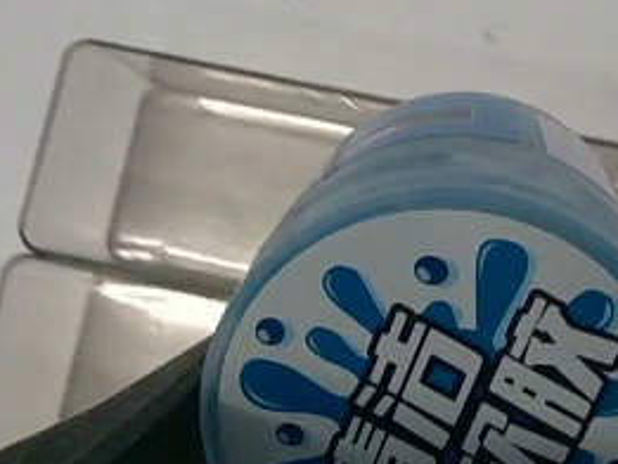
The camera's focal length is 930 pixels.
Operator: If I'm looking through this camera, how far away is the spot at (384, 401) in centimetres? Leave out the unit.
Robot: 11.2
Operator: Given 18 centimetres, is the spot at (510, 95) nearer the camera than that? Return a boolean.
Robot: false
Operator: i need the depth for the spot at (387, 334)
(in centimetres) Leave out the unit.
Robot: 10.9
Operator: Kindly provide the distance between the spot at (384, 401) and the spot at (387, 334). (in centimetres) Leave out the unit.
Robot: 0.9
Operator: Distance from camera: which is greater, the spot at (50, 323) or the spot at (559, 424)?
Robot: spot at (50, 323)
